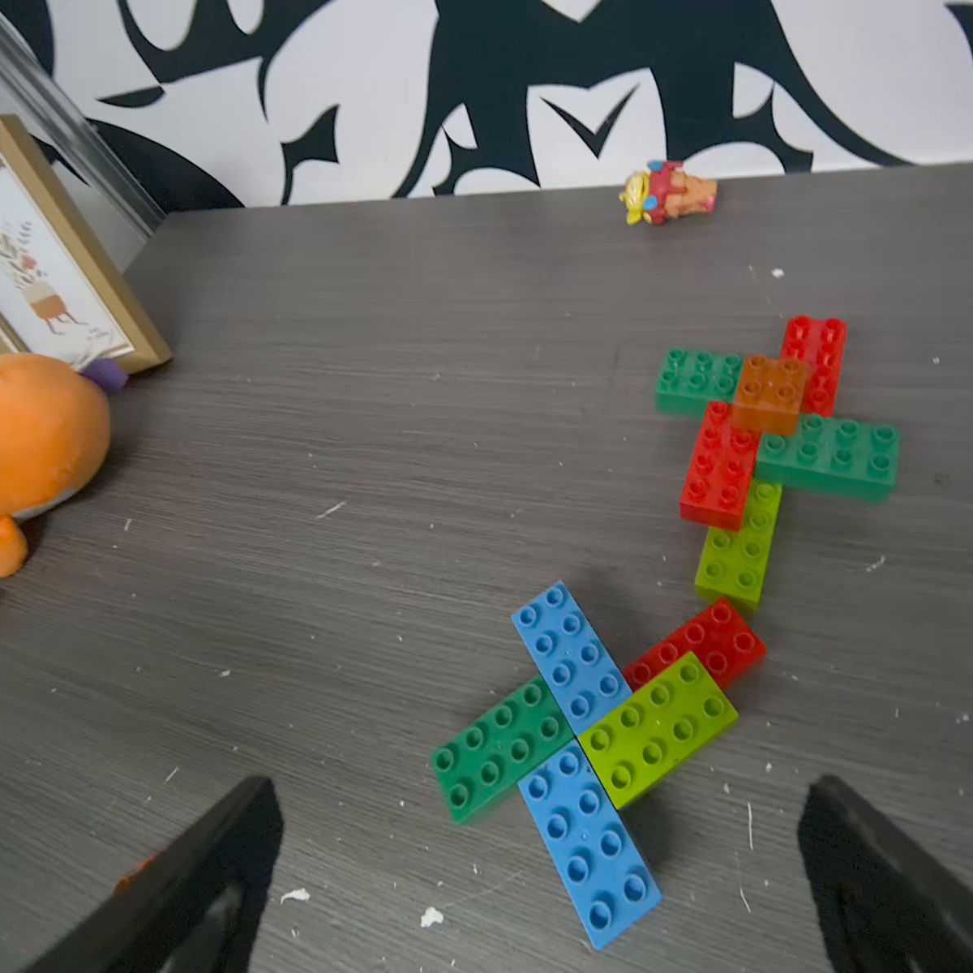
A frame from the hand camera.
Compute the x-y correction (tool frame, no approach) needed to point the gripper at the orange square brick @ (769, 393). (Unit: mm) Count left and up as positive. (-111, 4)
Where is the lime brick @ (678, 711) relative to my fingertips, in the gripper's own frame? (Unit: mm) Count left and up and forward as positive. (-54, -98, 110)
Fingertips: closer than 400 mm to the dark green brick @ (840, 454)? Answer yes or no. yes
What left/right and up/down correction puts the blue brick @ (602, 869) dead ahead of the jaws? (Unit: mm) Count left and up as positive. (-20, -137)
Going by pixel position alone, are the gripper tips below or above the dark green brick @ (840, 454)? below
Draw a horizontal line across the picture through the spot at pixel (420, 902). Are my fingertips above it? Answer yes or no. yes
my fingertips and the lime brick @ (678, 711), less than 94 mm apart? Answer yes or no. no
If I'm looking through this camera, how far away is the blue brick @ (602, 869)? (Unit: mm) 219
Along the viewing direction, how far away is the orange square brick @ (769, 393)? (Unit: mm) 281
